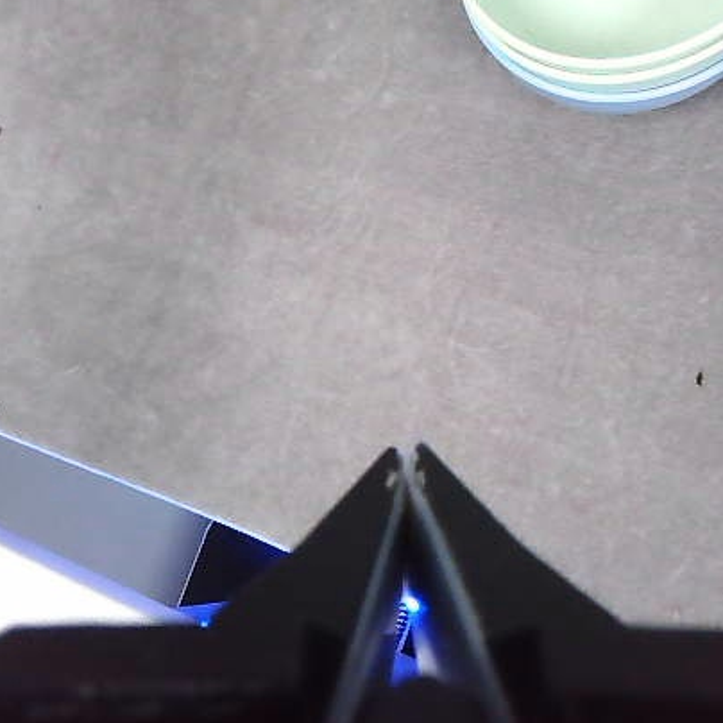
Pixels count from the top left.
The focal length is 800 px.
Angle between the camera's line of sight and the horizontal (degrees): 71 deg
